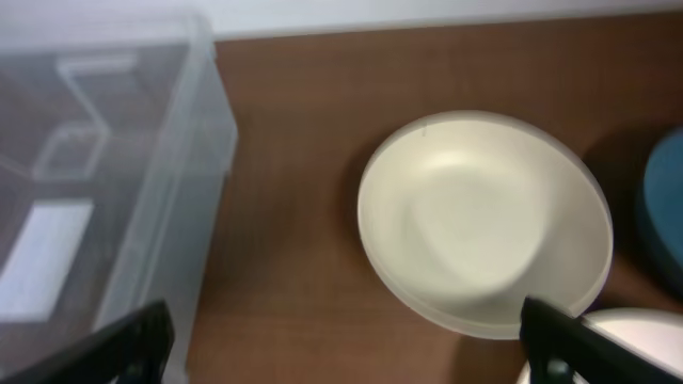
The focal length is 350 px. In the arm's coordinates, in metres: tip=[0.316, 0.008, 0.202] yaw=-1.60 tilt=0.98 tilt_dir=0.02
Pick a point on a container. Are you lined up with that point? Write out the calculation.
Container: pixel (120, 129)
Spot straight below the gripper: (359, 374)
Offset right in the image ≈ -0.294 m
Offset up in the image ≈ 0.270 m
Image right, in the arm's axes = (cos(yaw), sin(yaw)) = (cos(-1.60), sin(-1.60)) = (-0.029, -1.000)
Image up, in the arm's axes = (-sin(yaw), cos(yaw)) = (1.000, -0.029)
Move = offset right × image right + offset up × image up = -0.294 × (-0.029, -1.000) + 0.270 × (1.000, -0.029) = (0.279, 0.286) m
Goal = tip + move = (0.316, 0.008) + (0.279, 0.286) = (0.595, 0.294) m
Distance to move = √(0.279² + 0.286²) = 0.400 m
Lined up (within 0.02 m)? 0.400 ≥ 0.02, so no
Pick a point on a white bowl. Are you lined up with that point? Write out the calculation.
White bowl: pixel (485, 223)
Spot straight below the gripper: (359, 374)
Offset right in the image ≈ 0.122 m
Offset up in the image ≈ 0.129 m
Image right, in the arm's axes = (cos(yaw), sin(yaw)) = (cos(-1.60), sin(-1.60)) = (-0.029, -1.000)
Image up, in the arm's axes = (-sin(yaw), cos(yaw)) = (1.000, -0.029)
Move = offset right × image right + offset up × image up = 0.122 × (-0.029, -1.000) + 0.129 × (1.000, -0.029) = (0.125, -0.126) m
Goal = tip + move = (0.316, 0.008) + (0.125, -0.126) = (0.441, -0.118) m
Distance to move = √(0.125² + (-0.126)²) = 0.177 m
Lined up (within 0.02 m)? 0.177 ≥ 0.02, so no
